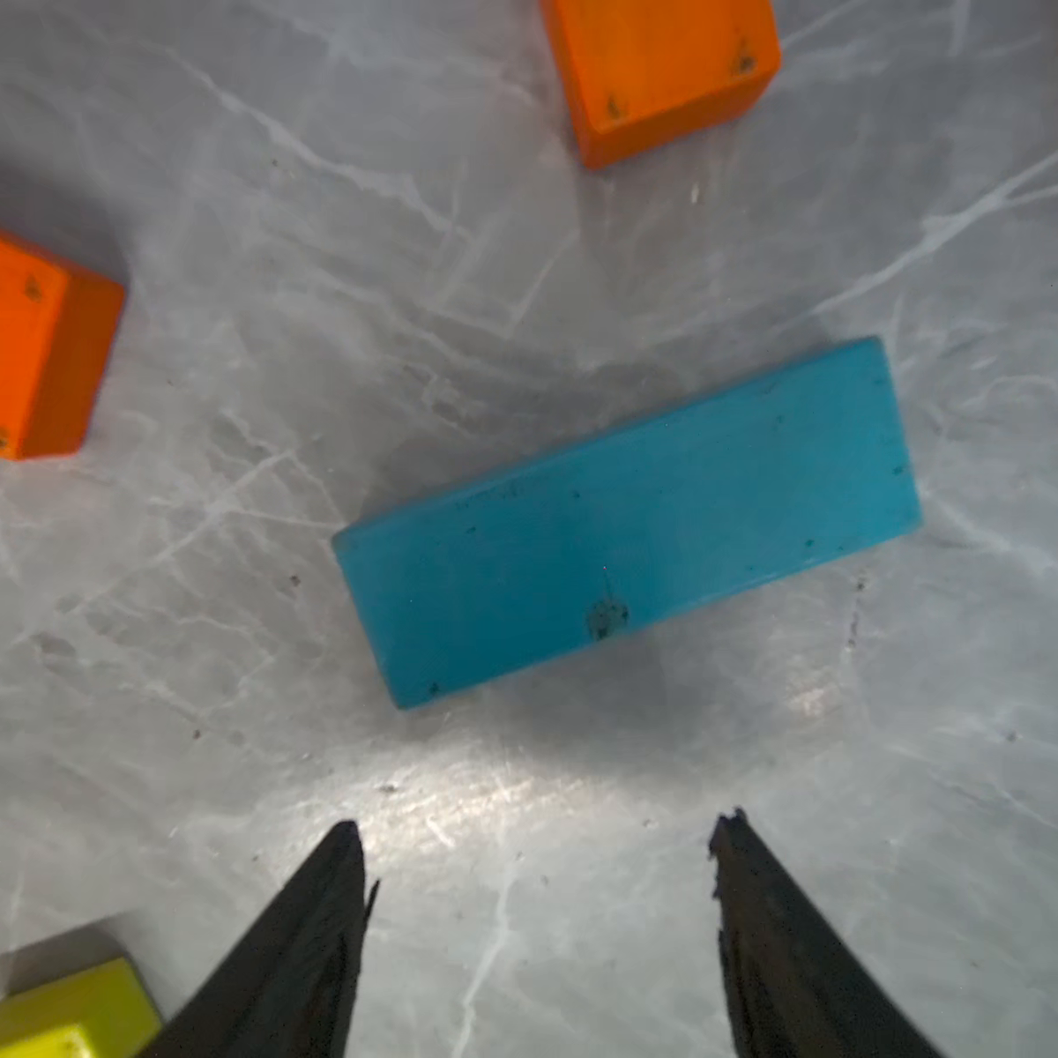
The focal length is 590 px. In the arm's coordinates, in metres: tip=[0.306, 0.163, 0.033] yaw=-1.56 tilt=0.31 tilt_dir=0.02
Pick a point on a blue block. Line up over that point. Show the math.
Blue block: at (757, 482)
Spot straight below the gripper: (546, 774)
Offset right in the image ≈ 0.033 m
Offset up in the image ≈ 0.056 m
Image right, in the arm's axes = (cos(yaw), sin(yaw)) = (cos(-1.56), sin(-1.56)) = (0.011, -1.000)
Image up, in the arm's axes = (-sin(yaw), cos(yaw)) = (1.000, 0.011)
Move = offset right · image right + offset up · image up = 0.033 · (0.011, -1.000) + 0.056 · (1.000, 0.011) = (0.056, -0.032) m
New position = tip + move = (0.306, 0.163) + (0.056, -0.032) = (0.362, 0.131) m
Distance to move = √(0.056² + (-0.032)²) = 0.064 m
Lined up before moving (within 0.02 m)? 0.064 ≥ 0.02, so no
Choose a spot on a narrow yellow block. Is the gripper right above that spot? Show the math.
Narrow yellow block: at (87, 1016)
Spot straight below the gripper: (546, 774)
Offset right in the image ≈ -0.085 m
Offset up in the image ≈ -0.040 m
Image right, in the arm's axes = (cos(yaw), sin(yaw)) = (cos(-1.56), sin(-1.56)) = (0.011, -1.000)
Image up, in the arm's axes = (-sin(yaw), cos(yaw)) = (1.000, 0.011)
Move = offset right · image right + offset up · image up = -0.085 · (0.011, -1.000) + (-0.040) · (1.000, 0.011) = (-0.041, 0.085) m
New position = tip + move = (0.306, 0.163) + (-0.041, 0.085) = (0.265, 0.248) m
Distance to move = √((-0.041)² + 0.085²) = 0.094 m
Lined up (within 0.02 m)? 0.094 ≥ 0.02, so no
